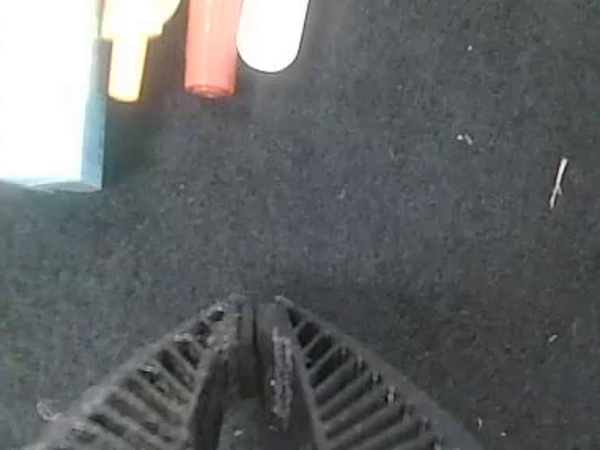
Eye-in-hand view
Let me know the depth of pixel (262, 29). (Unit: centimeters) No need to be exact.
It's 13 centimeters away.
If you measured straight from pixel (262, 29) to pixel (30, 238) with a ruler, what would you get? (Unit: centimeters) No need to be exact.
Just about 6 centimeters.
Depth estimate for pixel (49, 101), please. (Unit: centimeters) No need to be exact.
Depth: 12 centimeters.
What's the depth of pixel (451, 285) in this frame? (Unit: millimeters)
Pixel (451, 285) sits about 135 millimeters away.
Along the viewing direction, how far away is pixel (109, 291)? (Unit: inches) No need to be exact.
5 inches, roughly.
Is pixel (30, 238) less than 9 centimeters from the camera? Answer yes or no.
no
